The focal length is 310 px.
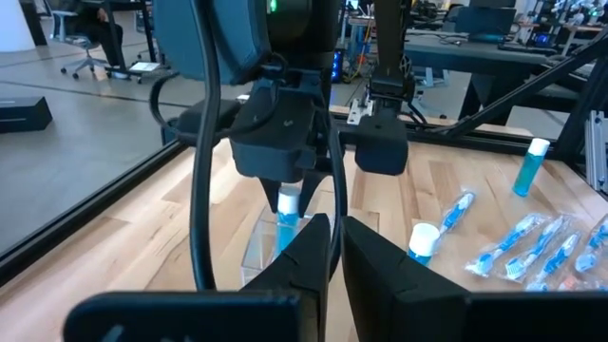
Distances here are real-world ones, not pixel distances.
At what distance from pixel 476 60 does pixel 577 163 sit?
302 mm

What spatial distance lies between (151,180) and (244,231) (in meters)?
0.18

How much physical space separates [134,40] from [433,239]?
441.0cm

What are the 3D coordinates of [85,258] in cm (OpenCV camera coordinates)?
(-21.2, 8.2, 29.0)

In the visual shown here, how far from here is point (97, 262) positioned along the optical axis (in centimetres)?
28.7

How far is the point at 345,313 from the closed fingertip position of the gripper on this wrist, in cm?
18.2

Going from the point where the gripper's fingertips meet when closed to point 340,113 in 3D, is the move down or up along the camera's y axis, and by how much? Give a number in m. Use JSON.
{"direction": "up", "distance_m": 0.147}

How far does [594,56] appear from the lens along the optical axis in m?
0.49

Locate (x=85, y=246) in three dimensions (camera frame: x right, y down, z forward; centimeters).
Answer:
(-22.8, 7.5, 31.3)

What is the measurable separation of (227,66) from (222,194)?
1.016ft

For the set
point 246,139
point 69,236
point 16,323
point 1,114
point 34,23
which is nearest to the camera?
point 246,139

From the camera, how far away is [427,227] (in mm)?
268

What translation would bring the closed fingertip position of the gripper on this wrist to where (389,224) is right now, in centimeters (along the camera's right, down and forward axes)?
(9.2, 4.4, 27.0)

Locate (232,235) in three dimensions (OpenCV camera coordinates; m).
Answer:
(-0.082, 0.068, 0.341)

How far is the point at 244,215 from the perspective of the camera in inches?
14.75

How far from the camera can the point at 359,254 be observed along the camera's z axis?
0.08 m

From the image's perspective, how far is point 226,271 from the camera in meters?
0.29

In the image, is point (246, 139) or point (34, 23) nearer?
point (246, 139)

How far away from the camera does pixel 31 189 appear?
1630 millimetres

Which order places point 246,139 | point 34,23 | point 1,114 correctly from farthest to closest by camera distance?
1. point 34,23
2. point 1,114
3. point 246,139

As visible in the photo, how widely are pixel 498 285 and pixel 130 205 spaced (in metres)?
0.42

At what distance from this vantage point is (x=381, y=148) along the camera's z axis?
225 mm

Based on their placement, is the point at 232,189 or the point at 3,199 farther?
the point at 3,199

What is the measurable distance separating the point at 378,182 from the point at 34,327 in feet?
1.34

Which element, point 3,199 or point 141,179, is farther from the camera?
point 3,199

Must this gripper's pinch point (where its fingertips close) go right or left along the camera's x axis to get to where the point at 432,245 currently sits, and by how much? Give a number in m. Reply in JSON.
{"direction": "right", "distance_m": 0.098}

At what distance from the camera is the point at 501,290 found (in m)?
0.30
